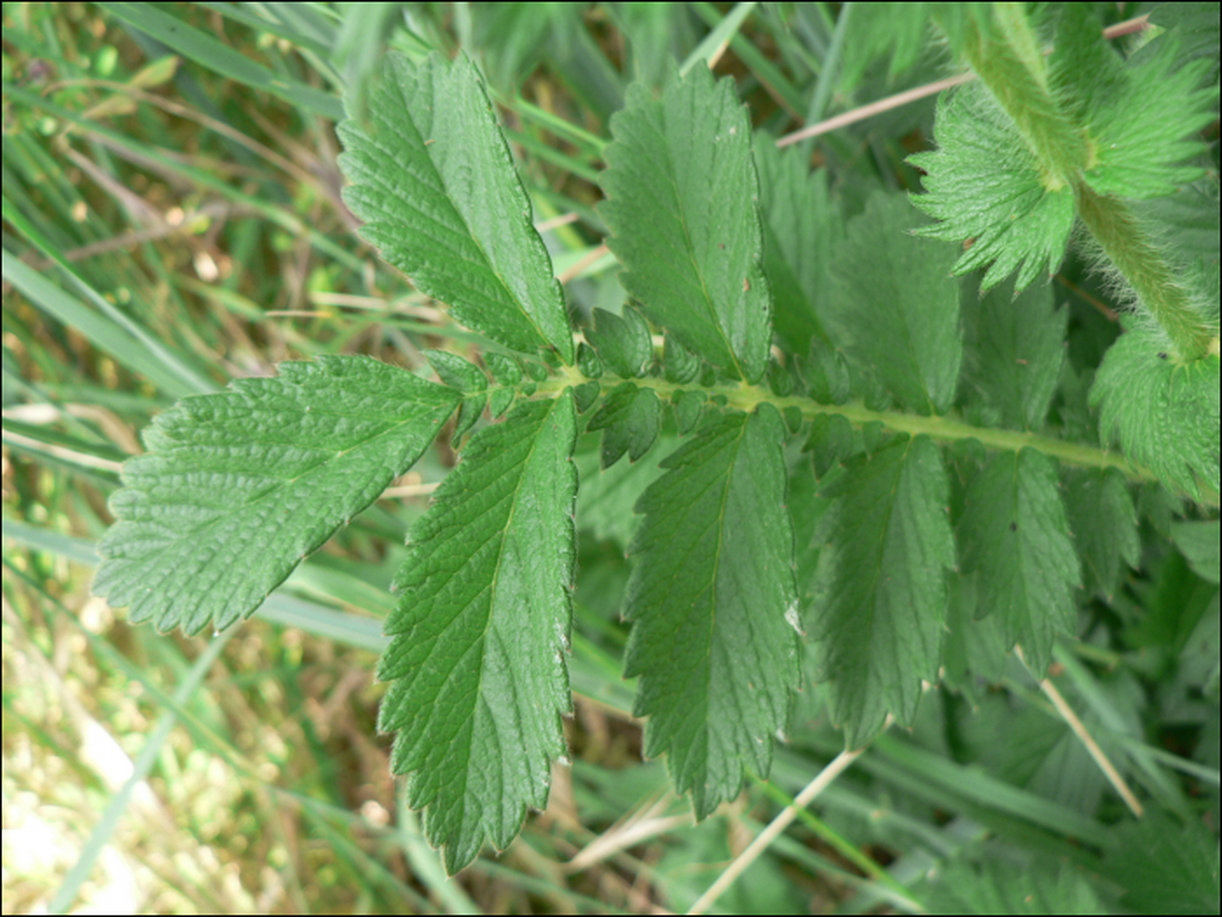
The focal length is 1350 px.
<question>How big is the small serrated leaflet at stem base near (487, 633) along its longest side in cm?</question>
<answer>Roughly 4.8 centimeters.</answer>
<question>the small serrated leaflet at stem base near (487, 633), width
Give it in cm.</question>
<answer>Roughly 1.8 centimeters.</answer>
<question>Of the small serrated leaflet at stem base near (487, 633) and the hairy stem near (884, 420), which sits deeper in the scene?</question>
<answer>The hairy stem.</answer>
